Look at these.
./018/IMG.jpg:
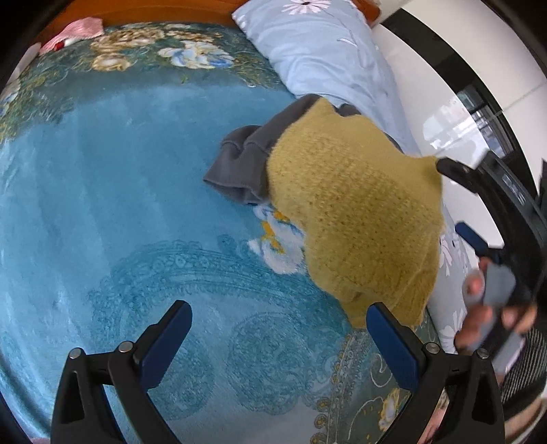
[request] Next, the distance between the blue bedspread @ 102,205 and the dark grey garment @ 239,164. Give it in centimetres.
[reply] Roughly 16.4 centimetres.
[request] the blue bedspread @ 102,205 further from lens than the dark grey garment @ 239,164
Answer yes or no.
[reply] no
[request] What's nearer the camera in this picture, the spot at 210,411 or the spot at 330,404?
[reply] That's the spot at 210,411.
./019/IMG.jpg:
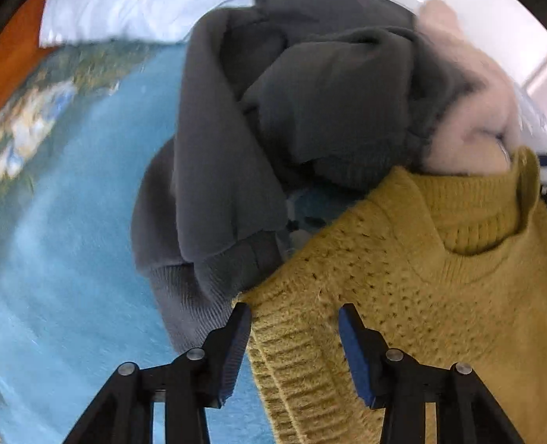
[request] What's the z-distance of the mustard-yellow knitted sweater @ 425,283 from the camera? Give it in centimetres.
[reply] 11.3 centimetres or so.
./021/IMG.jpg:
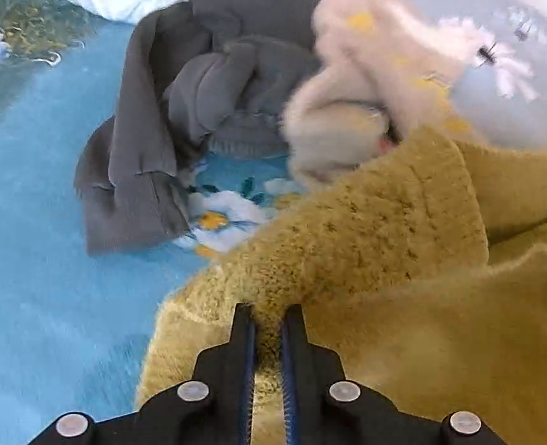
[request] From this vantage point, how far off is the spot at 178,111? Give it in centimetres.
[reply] 32.1 centimetres.
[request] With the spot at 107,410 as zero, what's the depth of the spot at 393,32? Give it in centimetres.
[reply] 14.2 centimetres farther.
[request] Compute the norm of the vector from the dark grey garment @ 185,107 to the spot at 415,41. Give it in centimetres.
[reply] About 26.5 centimetres.
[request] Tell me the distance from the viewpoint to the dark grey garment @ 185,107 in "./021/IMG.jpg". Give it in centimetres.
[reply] 31.7 centimetres from the camera.
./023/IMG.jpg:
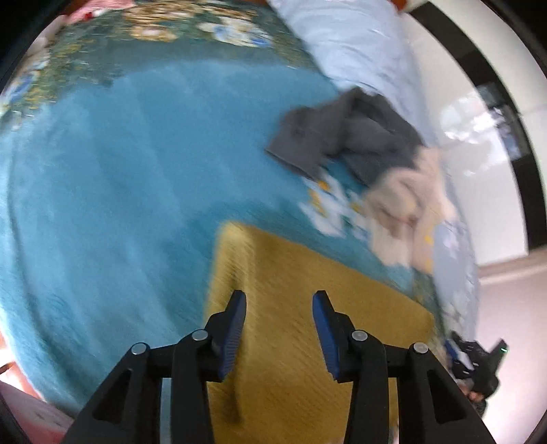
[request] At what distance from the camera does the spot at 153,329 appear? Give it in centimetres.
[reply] Roughly 16.3 centimetres.
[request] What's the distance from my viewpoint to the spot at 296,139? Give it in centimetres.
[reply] Maybe 27.3 centimetres.
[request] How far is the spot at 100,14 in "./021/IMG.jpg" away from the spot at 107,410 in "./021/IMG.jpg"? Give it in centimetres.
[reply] I'd say 53.9 centimetres.
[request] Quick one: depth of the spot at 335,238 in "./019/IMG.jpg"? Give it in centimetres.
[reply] Close to 11.2 centimetres.
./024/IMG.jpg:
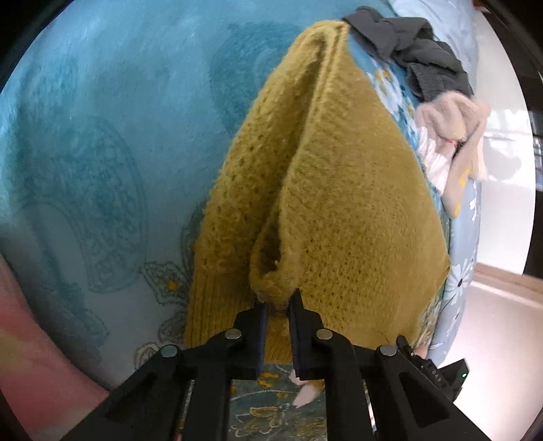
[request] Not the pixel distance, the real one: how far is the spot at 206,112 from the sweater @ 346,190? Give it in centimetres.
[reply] Around 11.6 centimetres, point to point.
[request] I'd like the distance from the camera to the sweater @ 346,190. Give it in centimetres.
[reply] It's about 15.2 centimetres away.
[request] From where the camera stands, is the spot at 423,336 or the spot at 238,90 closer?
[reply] Going with the spot at 238,90.
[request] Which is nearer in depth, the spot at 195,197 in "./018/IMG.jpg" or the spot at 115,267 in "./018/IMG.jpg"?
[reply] The nearer one is the spot at 115,267 in "./018/IMG.jpg".
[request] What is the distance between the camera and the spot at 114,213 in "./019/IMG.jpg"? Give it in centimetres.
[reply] The spot at 114,213 in "./019/IMG.jpg" sits about 15.7 centimetres away.
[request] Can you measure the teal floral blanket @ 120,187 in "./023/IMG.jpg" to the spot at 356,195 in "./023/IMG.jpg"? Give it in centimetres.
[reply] Straight line: 34.7 centimetres.
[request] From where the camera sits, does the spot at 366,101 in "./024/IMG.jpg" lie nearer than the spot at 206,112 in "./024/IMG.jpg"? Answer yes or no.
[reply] no
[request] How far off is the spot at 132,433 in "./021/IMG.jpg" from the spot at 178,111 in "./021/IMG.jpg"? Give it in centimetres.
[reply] Somewhere around 29.7 centimetres.
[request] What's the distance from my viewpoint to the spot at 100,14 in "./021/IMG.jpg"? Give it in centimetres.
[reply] Roughly 49.5 centimetres from the viewpoint.
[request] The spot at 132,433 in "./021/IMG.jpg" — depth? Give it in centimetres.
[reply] I'd say 6.2 centimetres.
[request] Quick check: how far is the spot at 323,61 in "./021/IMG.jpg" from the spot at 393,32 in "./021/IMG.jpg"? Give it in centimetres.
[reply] That's roughly 12.8 centimetres.
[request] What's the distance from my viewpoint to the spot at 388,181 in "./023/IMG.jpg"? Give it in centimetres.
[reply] That's 29.5 centimetres.
